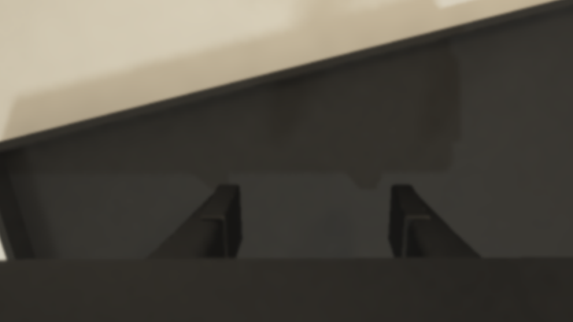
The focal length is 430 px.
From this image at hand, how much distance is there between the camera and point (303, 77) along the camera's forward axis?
0.131m

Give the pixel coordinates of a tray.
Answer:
(453, 121)

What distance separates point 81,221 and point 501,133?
0.433ft

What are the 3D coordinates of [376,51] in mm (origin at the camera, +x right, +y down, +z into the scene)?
(26, -31, 121)

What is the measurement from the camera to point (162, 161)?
136 millimetres

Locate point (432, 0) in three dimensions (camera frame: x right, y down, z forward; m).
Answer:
(0.045, -0.050, 0.129)

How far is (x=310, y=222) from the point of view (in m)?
0.136

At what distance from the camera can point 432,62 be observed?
12.8 centimetres

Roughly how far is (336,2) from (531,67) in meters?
0.064

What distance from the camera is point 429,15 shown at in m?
0.129

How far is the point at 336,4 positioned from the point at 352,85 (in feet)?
0.084

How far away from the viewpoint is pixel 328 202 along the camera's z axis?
135 millimetres

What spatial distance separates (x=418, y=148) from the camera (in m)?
0.131

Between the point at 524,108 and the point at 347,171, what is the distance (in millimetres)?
59

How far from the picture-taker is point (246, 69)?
0.135 m
